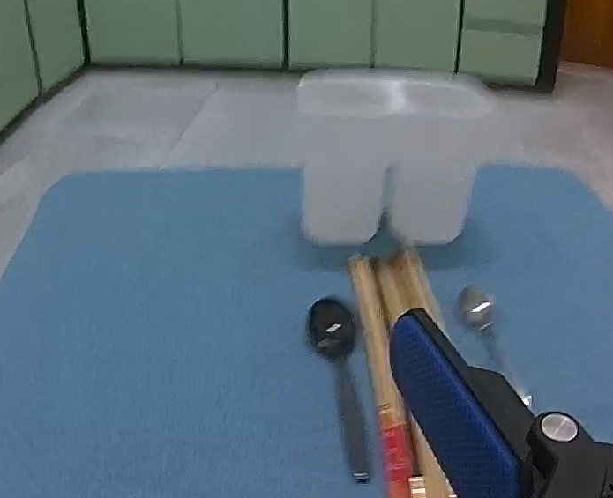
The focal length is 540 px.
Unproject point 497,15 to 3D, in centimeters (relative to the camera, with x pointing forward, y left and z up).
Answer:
(198.8, -83.5, 89.9)

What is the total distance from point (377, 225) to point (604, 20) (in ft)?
9.05

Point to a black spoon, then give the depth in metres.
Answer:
(335, 337), 0.365 metres

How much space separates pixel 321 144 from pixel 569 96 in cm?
227.4

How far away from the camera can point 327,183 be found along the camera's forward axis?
422 mm

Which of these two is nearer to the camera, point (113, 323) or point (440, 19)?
point (113, 323)

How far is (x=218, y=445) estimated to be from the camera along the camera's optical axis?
0.29 meters

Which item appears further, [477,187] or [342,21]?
[342,21]

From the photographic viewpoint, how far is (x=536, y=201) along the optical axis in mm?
523

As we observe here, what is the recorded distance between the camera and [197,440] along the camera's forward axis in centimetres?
29.5

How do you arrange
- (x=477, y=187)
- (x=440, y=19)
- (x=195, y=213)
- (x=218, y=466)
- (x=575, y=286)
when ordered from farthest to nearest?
(x=440, y=19) → (x=477, y=187) → (x=195, y=213) → (x=575, y=286) → (x=218, y=466)

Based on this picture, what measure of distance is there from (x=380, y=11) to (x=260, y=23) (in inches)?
20.06

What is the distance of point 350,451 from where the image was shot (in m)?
0.29

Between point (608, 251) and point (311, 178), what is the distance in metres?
0.29

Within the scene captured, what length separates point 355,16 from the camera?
206.0 cm

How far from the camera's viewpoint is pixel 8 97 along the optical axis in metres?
1.66

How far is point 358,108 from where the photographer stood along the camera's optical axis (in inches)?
15.15

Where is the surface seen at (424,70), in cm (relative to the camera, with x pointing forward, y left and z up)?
(217.0, -52.4, 72.5)
